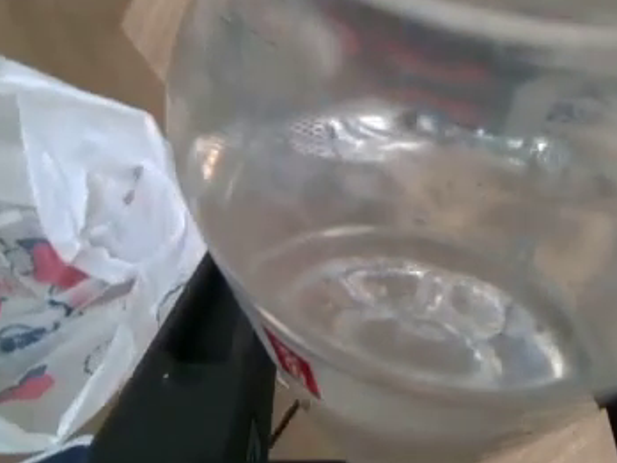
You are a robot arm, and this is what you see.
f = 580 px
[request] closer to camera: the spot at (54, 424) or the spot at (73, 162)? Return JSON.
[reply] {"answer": "spot at (54, 424)"}
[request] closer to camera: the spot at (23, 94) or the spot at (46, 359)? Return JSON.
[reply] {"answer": "spot at (46, 359)"}
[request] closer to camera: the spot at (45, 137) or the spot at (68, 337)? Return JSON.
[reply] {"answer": "spot at (68, 337)"}
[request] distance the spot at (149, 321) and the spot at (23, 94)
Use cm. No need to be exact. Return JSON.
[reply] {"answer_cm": 22}
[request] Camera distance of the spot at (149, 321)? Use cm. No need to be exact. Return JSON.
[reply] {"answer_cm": 32}
